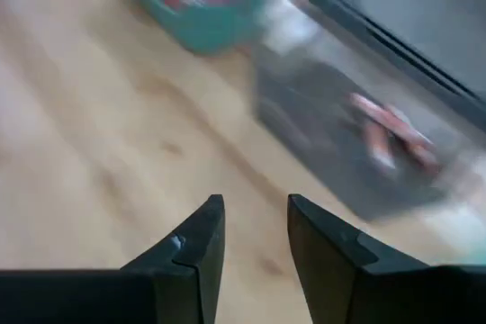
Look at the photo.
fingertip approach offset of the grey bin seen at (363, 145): 183 millimetres.
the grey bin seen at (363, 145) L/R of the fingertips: Right.
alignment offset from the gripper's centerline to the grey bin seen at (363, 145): 117 millimetres to the right; 32 millimetres down.
